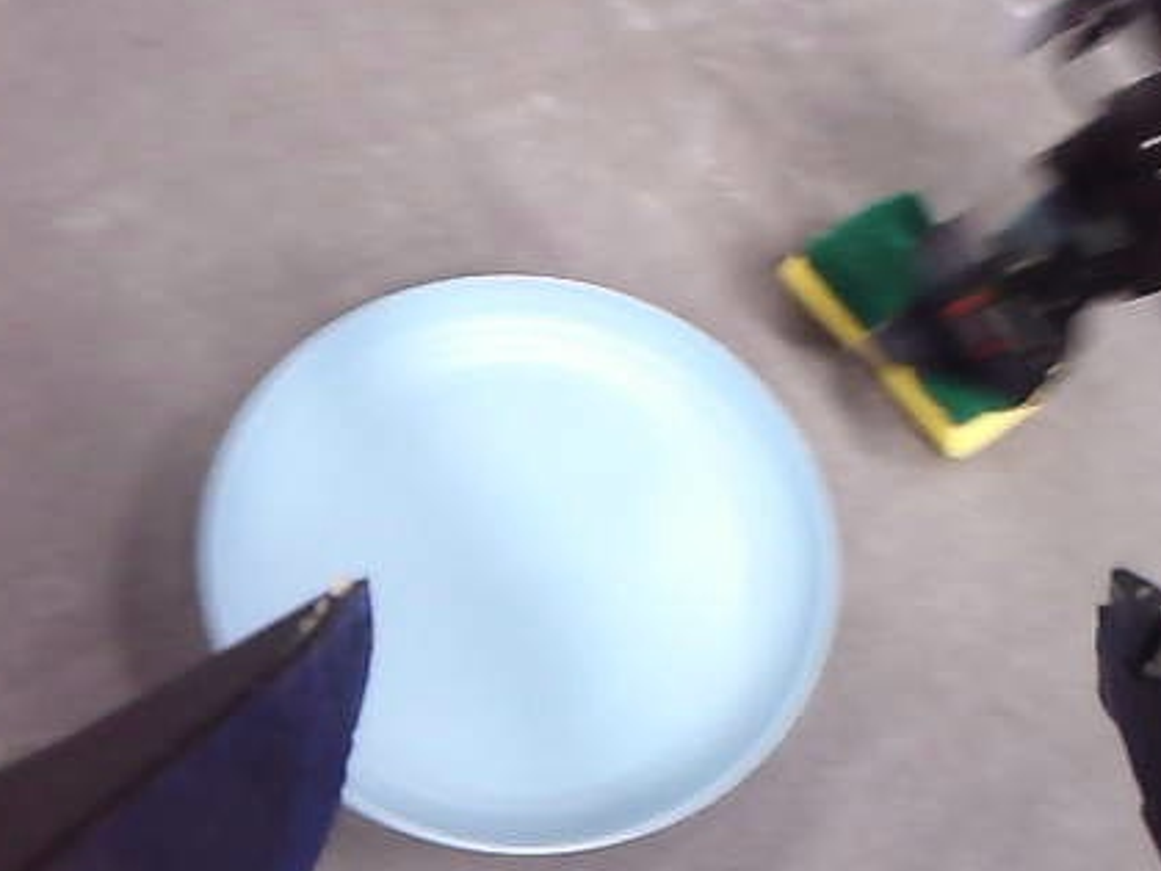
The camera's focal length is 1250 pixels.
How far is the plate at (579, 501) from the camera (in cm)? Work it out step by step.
True span: about 20.2 cm
Opposite edges: (328, 325), (723, 791)
Apparent span = sqrt((723 - 328)^2 + (791 - 325)^2) = 611 px
Depth = focal length * true span / apparent span = 1250 * 20.2 / 611 = 41.3 cm
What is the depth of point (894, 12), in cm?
63.8
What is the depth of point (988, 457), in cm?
50.6
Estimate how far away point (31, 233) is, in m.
0.447
